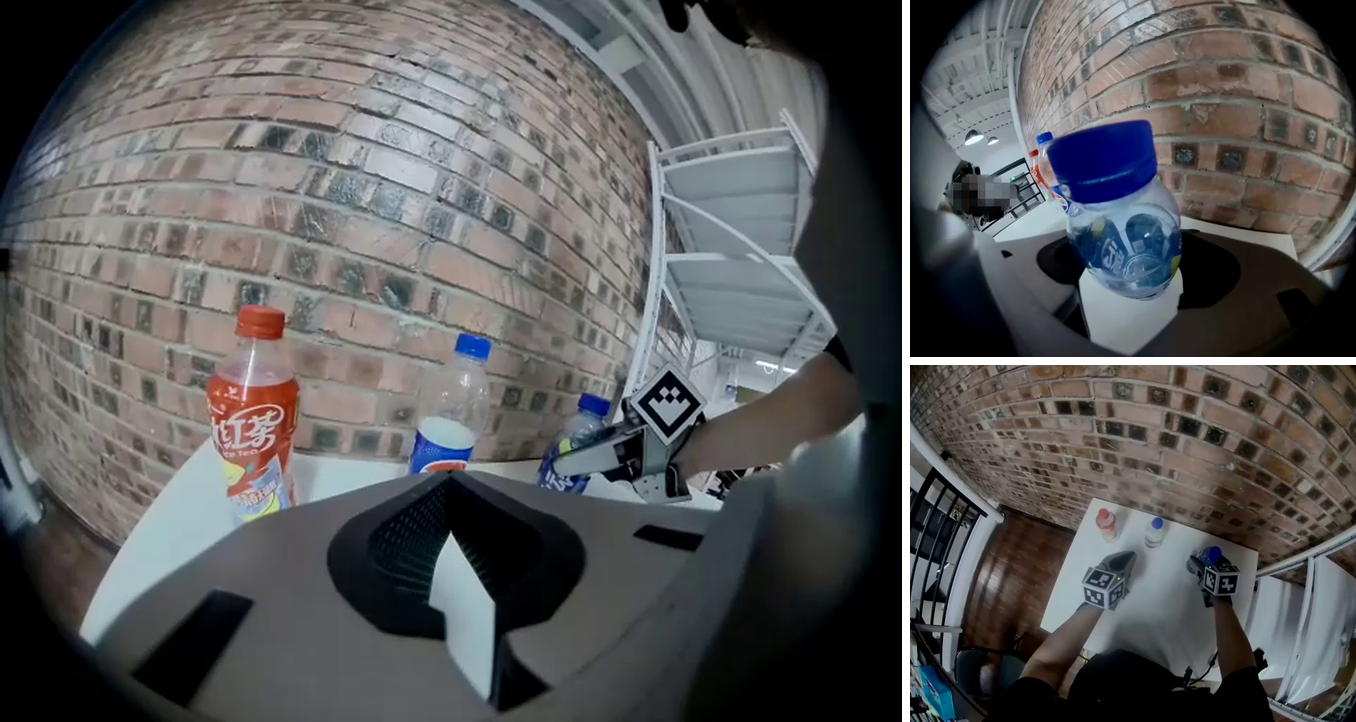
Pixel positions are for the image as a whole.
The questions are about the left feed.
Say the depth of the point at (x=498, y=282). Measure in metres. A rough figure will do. 0.35
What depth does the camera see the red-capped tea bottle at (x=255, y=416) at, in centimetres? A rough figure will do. 10
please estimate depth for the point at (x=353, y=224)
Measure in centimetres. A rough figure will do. 25
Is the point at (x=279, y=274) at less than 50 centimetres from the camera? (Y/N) Y
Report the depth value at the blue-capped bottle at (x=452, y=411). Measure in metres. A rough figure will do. 0.18
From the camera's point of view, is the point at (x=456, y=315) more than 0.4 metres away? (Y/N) N
